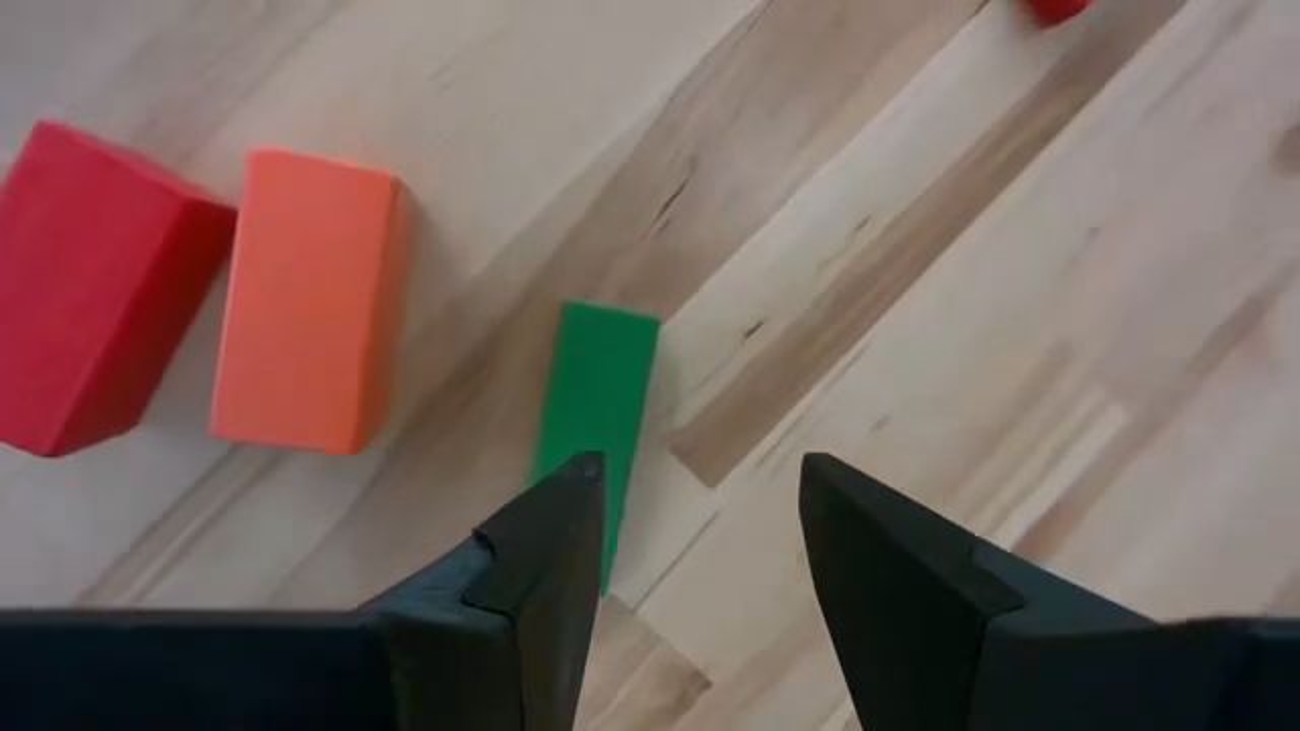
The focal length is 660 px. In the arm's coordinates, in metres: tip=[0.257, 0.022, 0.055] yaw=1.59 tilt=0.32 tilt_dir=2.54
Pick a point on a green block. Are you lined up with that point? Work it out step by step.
Green block: pixel (606, 338)
Where the gripper would land: (647, 420)
Offset right in the image ≈ -0.012 m
Offset up in the image ≈ 0.022 m
Image right, in the arm's axes = (cos(yaw), sin(yaw)) = (cos(1.59), sin(1.59)) = (-0.019, 1.000)
Image up, in the arm's axes = (-sin(yaw), cos(yaw)) = (-1.000, -0.019)
Move = offset right × image right + offset up × image up = -0.012 × (-0.019, 1.000) + 0.022 × (-1.000, -0.019) = (-0.022, -0.012) m
New position = tip + move = (0.257, 0.022) + (-0.022, -0.012) = (0.235, 0.010) m
Length of the move = √((-0.022)² + (-0.012)²) = 0.025 m
Lined up (within 0.02 m)? 0.025 ≥ 0.02, so no
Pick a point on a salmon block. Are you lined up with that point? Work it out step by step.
Salmon block: pixel (321, 236)
Where the gripper would land: (647, 420)
Offset right in the image ≈ -0.071 m
Offset up in the image ≈ 0.043 m
Image right, in the arm's axes = (cos(yaw), sin(yaw)) = (cos(1.59), sin(1.59)) = (-0.019, 1.000)
Image up, in the arm's axes = (-sin(yaw), cos(yaw)) = (-1.000, -0.019)
Move = offset right × image right + offset up × image up = -0.071 × (-0.019, 1.000) + 0.043 × (-1.000, -0.019) = (-0.042, -0.072) m
New position = tip + move = (0.257, 0.022) + (-0.042, -0.072) = (0.215, -0.050) m
Length of the move = √((-0.042)² + (-0.072)²) = 0.083 m
Lined up (within 0.02 m)? 0.083 ≥ 0.02, so no
